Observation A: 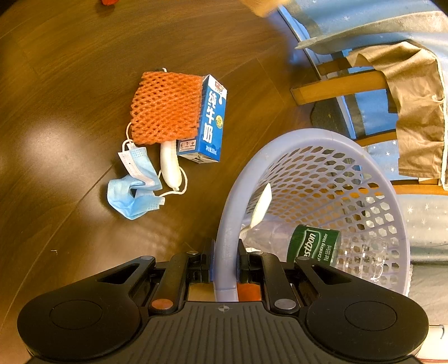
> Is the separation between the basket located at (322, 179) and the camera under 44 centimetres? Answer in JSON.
{"result": true}
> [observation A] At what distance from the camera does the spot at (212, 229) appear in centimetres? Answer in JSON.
{"result_cm": 30.4}
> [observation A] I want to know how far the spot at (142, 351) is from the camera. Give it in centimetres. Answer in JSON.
{"result_cm": 3.6}
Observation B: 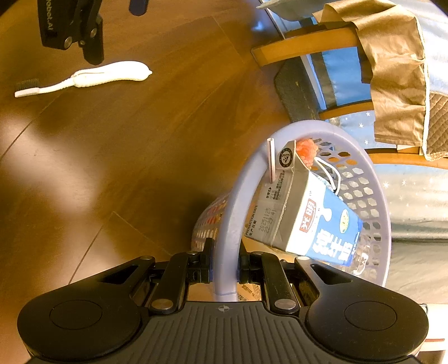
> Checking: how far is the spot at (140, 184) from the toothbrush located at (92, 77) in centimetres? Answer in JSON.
{"result_cm": 14.5}
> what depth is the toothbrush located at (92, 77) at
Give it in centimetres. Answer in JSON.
{"result_cm": 17.0}
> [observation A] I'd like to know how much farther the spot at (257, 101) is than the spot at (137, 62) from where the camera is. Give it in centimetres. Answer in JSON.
{"result_cm": 16.4}
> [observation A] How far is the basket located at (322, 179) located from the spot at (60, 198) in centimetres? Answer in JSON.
{"result_cm": 27.9}
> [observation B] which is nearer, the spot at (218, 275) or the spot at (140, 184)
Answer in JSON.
{"result": "spot at (218, 275)"}
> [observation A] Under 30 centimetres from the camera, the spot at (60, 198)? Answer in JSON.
{"result": true}
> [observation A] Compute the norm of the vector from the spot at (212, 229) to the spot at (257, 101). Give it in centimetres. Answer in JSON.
{"result_cm": 26.9}
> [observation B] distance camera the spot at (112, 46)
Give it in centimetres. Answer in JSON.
{"result_cm": 18.5}
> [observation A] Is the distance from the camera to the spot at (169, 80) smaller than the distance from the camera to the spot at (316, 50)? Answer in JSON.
{"result": true}
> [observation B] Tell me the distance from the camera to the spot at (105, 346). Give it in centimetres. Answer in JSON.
{"result_cm": 3.4}
